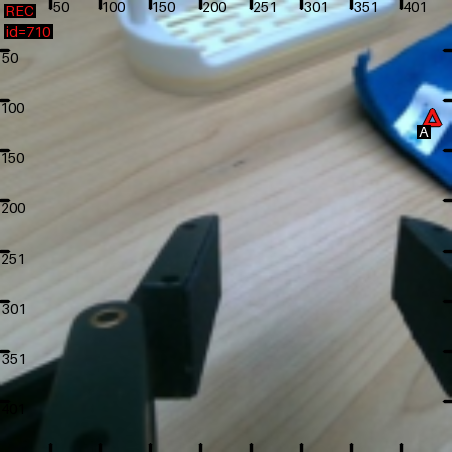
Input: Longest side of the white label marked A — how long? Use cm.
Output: My estimate is 2.8 cm.
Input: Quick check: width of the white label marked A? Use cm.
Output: 1.9 cm
